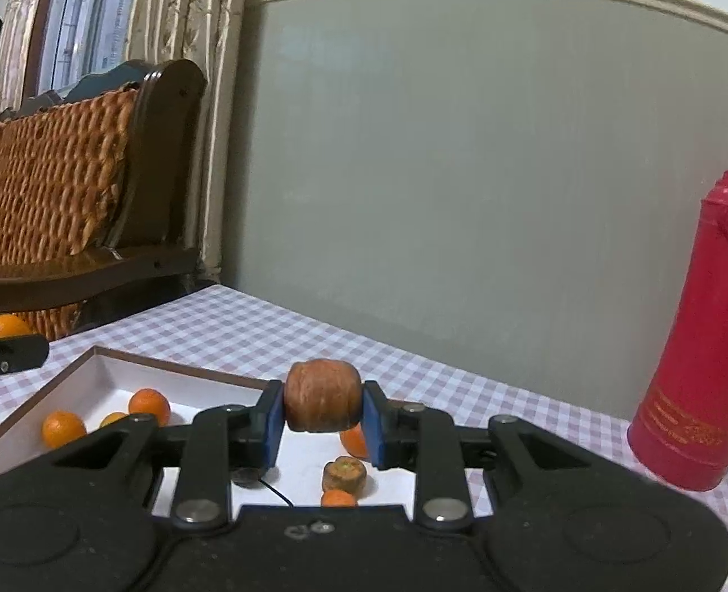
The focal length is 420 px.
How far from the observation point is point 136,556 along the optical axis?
0.134ft

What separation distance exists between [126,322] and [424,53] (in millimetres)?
563

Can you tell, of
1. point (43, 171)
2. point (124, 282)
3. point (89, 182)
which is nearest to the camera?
point (124, 282)

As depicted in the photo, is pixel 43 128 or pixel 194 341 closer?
pixel 194 341

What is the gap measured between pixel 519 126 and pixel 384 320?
342 millimetres

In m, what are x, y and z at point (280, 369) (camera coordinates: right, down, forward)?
(-0.097, 0.086, 0.481)

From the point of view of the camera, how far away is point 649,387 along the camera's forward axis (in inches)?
15.89

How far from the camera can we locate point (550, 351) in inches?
20.70

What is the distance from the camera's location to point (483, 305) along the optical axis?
0.560m

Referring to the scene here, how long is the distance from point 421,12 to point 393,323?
18.37 inches

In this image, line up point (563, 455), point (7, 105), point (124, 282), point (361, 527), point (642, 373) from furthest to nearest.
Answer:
point (7, 105)
point (124, 282)
point (642, 373)
point (563, 455)
point (361, 527)

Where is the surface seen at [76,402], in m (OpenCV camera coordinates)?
(-0.263, 0.101, 0.314)

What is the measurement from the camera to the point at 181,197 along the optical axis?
683mm

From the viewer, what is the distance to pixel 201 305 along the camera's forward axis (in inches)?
24.48

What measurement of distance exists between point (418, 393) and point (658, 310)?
332mm

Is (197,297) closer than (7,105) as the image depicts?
Yes

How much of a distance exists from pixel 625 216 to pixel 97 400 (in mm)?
627

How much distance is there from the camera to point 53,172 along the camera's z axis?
2.234ft

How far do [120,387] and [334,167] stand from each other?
43.7 cm

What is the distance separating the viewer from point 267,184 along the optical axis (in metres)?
0.688

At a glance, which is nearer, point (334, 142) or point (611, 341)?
point (611, 341)

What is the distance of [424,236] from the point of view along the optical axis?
1.903 ft

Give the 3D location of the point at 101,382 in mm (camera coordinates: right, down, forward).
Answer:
(-260, 88, 355)
